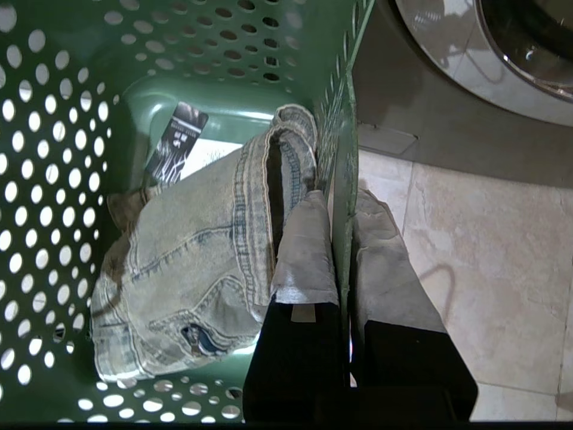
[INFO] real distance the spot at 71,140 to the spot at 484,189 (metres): 0.719
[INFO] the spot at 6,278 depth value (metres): 0.219
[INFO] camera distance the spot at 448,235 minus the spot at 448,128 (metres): 0.177
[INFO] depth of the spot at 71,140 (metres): 0.262
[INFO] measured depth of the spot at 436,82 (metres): 0.434
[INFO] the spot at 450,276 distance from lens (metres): 0.728
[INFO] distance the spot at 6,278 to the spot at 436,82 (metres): 0.432
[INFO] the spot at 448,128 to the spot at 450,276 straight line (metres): 0.308
